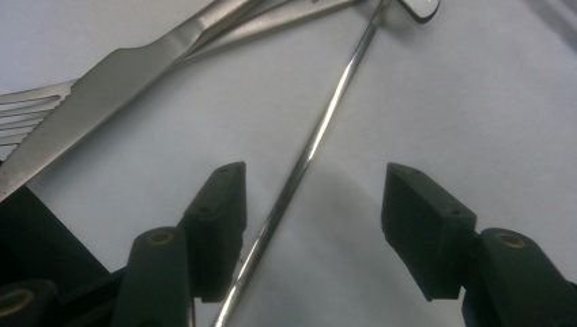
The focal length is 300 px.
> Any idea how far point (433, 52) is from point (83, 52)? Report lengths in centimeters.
Measured point to point, point (433, 52) and point (83, 52) are 16.0 cm apart.
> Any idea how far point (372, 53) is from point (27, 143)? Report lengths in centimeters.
Measured point to point, point (372, 53) and point (27, 143) are 15.0 cm apart.
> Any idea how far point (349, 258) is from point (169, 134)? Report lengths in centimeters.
Measured point to point, point (349, 258) and point (169, 134) are 9.8 cm apart.
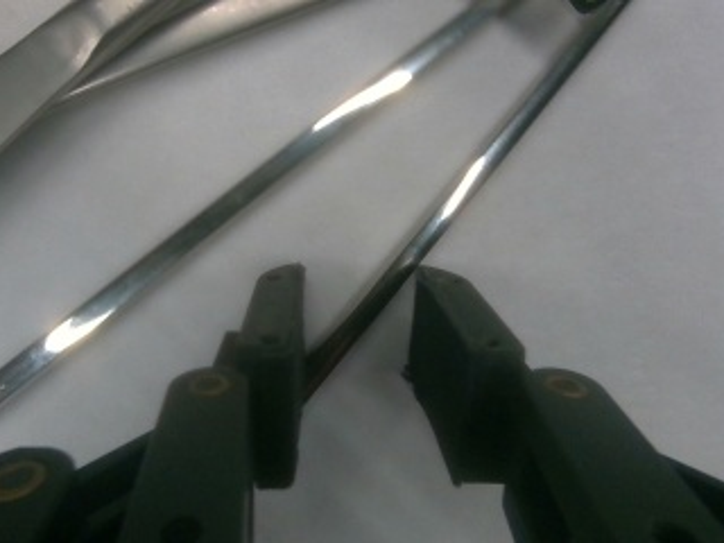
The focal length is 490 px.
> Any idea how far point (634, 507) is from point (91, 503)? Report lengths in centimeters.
Measured point to point, point (634, 507) and point (91, 503) are 5.7 cm apart.
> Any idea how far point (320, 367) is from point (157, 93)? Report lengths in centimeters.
Measured point to point, point (320, 367) and point (157, 93) are 6.9 cm apart.
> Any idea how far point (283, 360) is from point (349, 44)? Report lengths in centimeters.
Measured point to point, point (283, 360) and point (349, 44) are 7.1 cm apart.
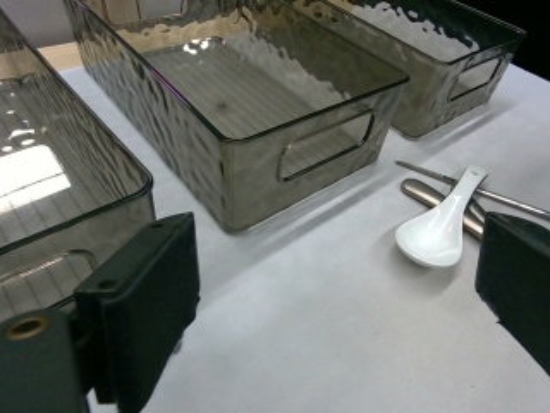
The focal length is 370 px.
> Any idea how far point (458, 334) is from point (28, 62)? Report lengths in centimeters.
Measured point to point, point (458, 334) and point (28, 62) are 32.4 cm apart.
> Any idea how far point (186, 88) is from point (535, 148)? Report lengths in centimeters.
Measured point to point, point (186, 88) and point (535, 148) are 34.3 cm apart.
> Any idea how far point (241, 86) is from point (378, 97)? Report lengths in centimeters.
Measured point to point, point (241, 86) and point (378, 97) are 16.6 cm apart.
